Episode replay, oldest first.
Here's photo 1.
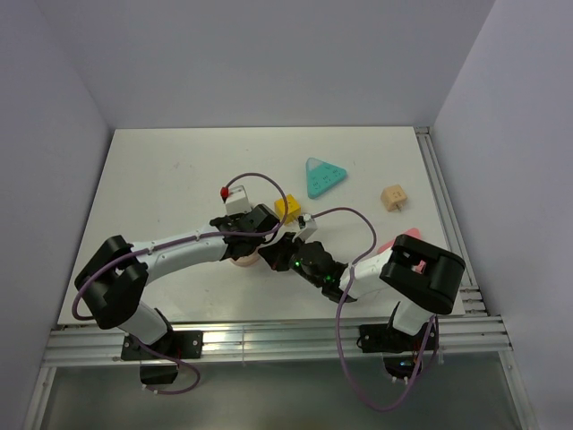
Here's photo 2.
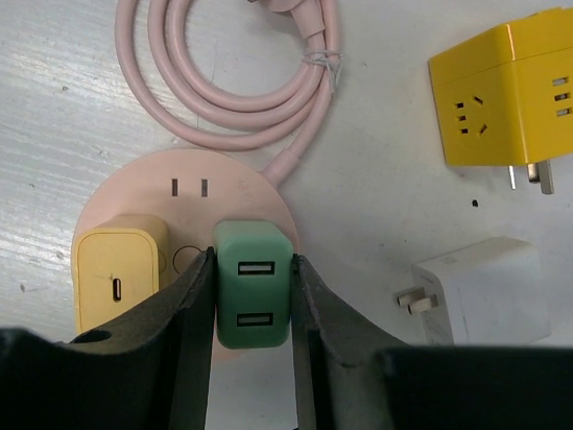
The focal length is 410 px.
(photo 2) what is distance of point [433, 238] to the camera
It's 0.231 meters away.

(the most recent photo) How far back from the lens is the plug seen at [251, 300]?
The camera is 0.138 meters from the plug seen at [251, 300].

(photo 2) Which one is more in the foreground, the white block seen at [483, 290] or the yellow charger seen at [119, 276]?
The closer one is the yellow charger.

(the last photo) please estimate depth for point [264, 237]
It's 0.138 meters away.

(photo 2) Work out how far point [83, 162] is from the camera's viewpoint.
It's 0.192 meters away.

